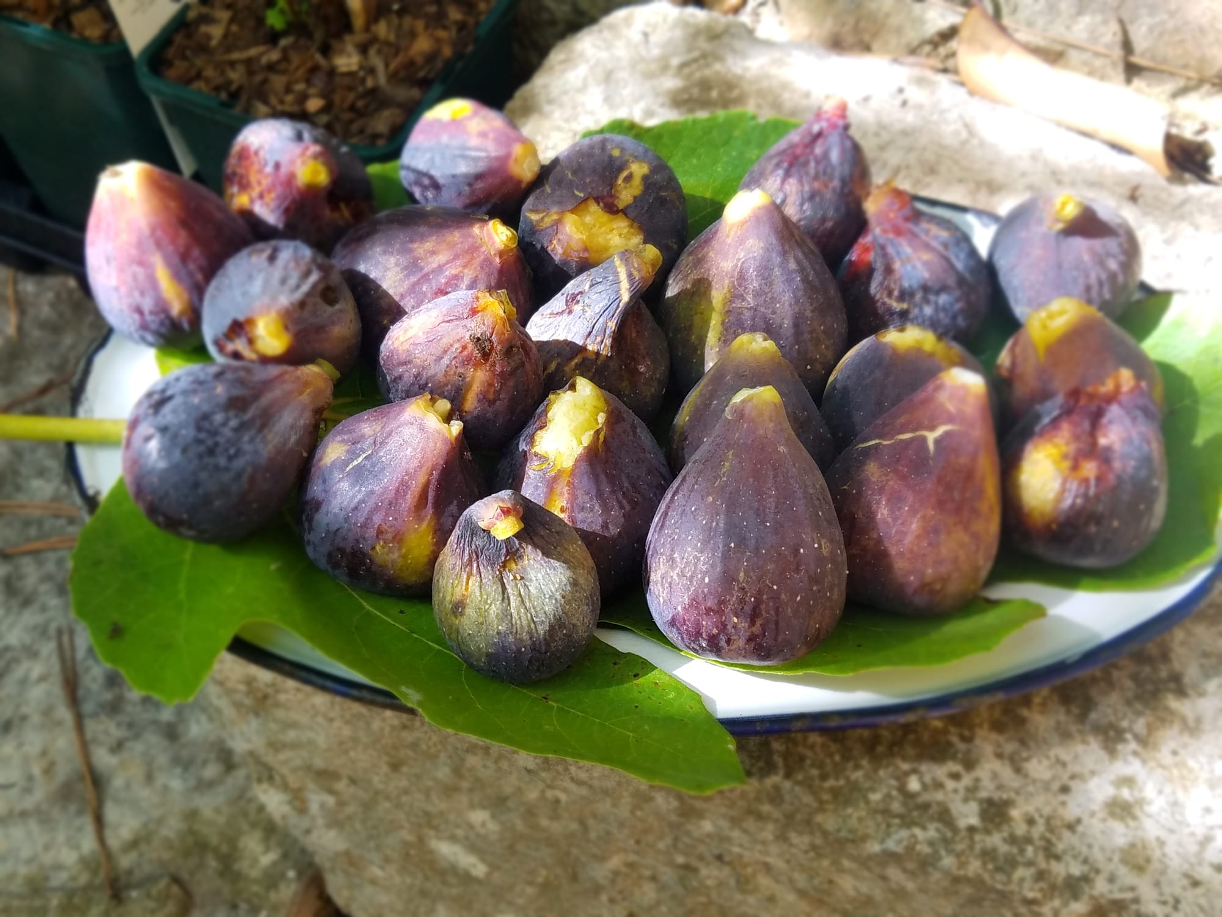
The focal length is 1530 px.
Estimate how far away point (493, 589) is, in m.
0.347
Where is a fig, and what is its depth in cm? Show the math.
Position in the image: (746, 544)
Opposite edges: (739, 661), (759, 387)
Span in pixels = √((759 − 739)² + (661 − 387)²) = 275 px
True span ≈ 6.3 cm
Depth = focal length × true span ÷ span in pixels = 1530 × 6.3 ÷ 275 = 35.1 cm
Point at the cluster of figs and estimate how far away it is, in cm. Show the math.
Position in the image: (592, 363)
Opposite edges: (109, 319), (1157, 429)
Span in pixels = √((1157 − 109)² + (429 − 319)²) = 1054 px
True span ≈ 26.4 cm
Depth = focal length × true span ÷ span in pixels = 1530 × 26.4 ÷ 1054 = 38.3 cm
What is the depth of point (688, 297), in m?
0.408
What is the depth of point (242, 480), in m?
0.371
